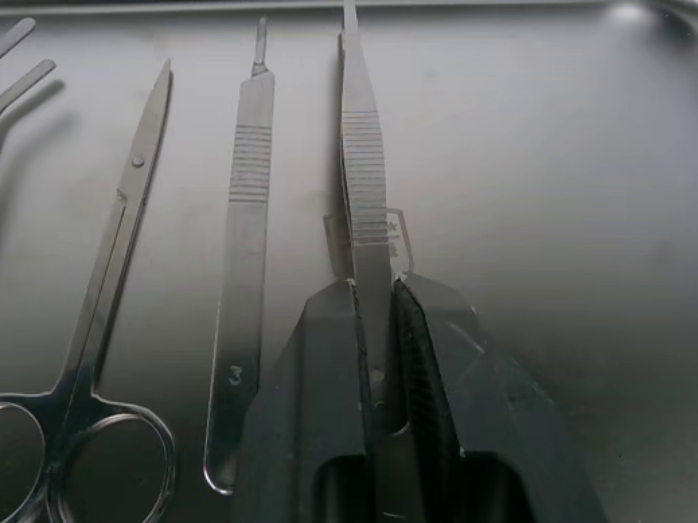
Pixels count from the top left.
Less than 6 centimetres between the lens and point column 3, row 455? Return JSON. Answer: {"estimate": false}
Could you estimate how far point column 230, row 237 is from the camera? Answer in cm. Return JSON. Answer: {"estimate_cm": 11.3}
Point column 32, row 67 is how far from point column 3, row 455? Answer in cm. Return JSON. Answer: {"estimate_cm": 9.6}
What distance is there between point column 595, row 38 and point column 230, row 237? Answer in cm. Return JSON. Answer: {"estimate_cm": 13.0}
